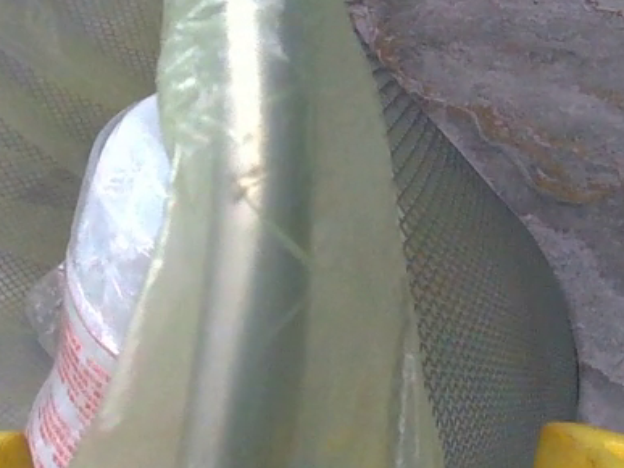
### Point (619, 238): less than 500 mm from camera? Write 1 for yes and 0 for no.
1

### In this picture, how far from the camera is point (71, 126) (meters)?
around 0.259 m

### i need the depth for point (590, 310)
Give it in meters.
around 0.300 m

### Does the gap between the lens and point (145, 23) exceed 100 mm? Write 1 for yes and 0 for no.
1

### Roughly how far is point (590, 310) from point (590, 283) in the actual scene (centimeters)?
around 1.3 cm

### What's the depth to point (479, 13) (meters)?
around 0.362 m

